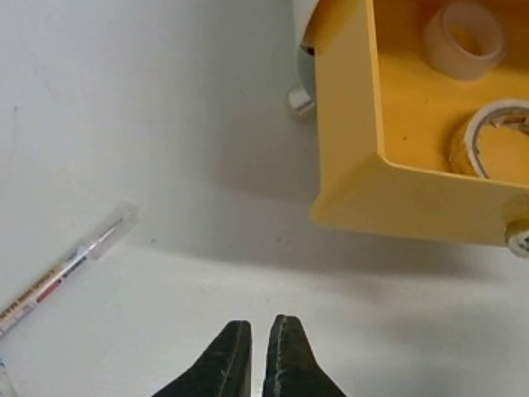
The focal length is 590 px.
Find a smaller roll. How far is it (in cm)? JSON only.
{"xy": [465, 39], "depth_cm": 38.0}
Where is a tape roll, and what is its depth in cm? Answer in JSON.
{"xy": [528, 148], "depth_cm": 37.5}
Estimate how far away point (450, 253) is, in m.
0.455
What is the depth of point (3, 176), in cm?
36.5
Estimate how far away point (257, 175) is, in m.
0.422
